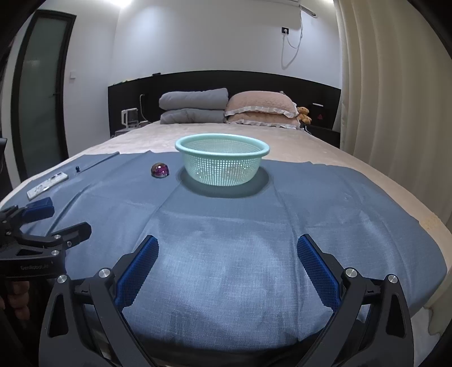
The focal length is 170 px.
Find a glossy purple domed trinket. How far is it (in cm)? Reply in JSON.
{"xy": [160, 170], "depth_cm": 37.8}
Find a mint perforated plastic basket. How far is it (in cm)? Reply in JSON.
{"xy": [222, 161], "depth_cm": 30.2}
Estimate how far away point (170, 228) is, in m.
0.228
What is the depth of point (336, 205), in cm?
28.7
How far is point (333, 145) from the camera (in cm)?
154.0
